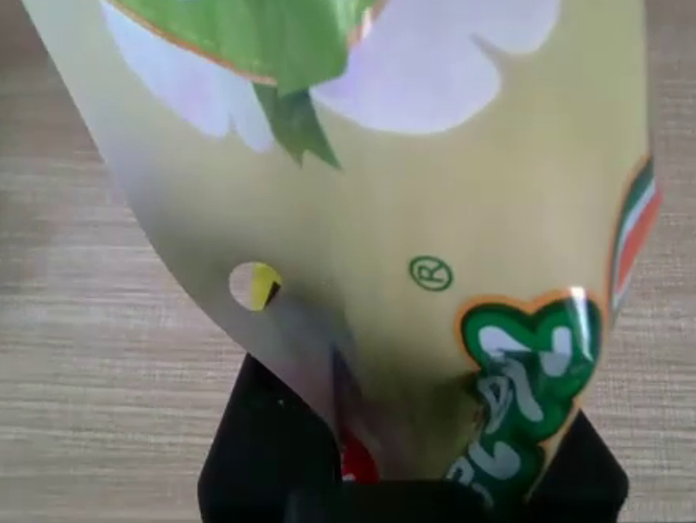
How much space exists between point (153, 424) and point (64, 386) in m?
0.050

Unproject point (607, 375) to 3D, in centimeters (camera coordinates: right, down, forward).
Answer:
(11.6, 5.1, 23.6)

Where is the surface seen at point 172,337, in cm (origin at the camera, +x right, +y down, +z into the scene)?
(-8.5, 3.6, 24.5)

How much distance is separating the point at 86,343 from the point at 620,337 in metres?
0.252

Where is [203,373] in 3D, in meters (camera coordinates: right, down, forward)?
(-0.069, 0.053, 0.241)

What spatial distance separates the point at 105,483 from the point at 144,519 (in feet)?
0.081

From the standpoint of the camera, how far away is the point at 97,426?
241 millimetres

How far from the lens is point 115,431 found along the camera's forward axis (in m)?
0.240

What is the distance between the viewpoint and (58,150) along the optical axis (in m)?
0.267

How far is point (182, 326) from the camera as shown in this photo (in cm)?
24.5

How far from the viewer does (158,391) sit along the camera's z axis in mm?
241

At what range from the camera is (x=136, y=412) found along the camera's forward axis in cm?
24.0

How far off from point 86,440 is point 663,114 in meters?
0.316

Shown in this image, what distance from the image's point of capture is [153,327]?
0.808 feet

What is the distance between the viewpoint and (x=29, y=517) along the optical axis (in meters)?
0.236

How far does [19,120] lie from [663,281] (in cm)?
33.6

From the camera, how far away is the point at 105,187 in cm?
26.1

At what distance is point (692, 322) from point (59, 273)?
0.991ft
